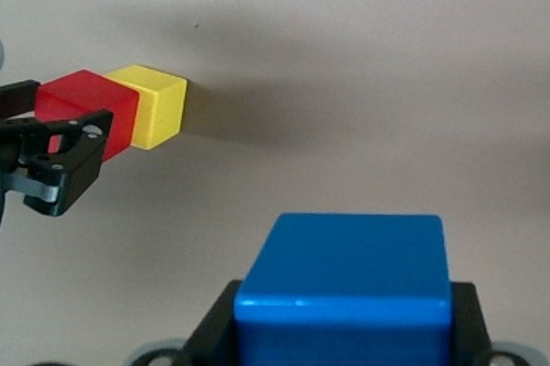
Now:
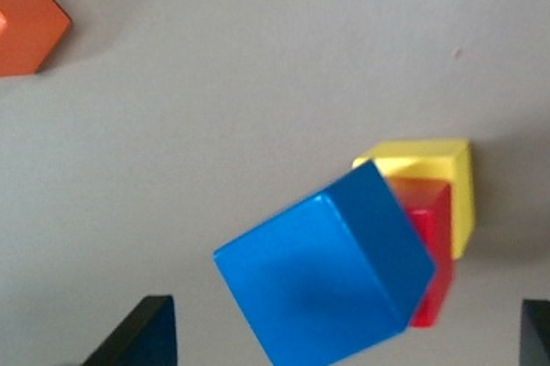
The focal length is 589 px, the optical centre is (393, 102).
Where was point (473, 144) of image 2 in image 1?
[190, 83]
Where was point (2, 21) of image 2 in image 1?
out of view
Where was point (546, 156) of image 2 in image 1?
[231, 104]
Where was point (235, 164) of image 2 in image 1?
[32, 47]
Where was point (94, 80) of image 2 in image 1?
out of view
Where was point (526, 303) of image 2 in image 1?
on the gripper
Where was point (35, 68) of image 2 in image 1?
out of view
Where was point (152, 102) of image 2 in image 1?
out of view
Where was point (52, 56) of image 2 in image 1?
out of view
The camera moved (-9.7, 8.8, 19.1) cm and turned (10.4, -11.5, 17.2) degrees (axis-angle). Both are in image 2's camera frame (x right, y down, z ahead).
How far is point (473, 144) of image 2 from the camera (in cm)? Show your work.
In image 1: (190, 83)
Lens distortion: small
With the camera's turn undone = (190, 83) rotated by (-10.4, 11.5, -17.2) degrees = (330, 230)
Parallax in x = 330 - 473 = -143 px
Pixels from centre = 330 - 393 = -63 px
Depth = (focal length * move right - pixels from centre * move ahead) / parallax = (589 * (-9.7) - (-63) * 19.1) / (-143) = (-5713.3 - (-1203.3)) / (-143) = -4510 / (-143) = 31.5 cm
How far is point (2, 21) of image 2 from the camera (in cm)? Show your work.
In image 1: out of view, so can't triangulate
Depth by eye ~ 32.6 cm
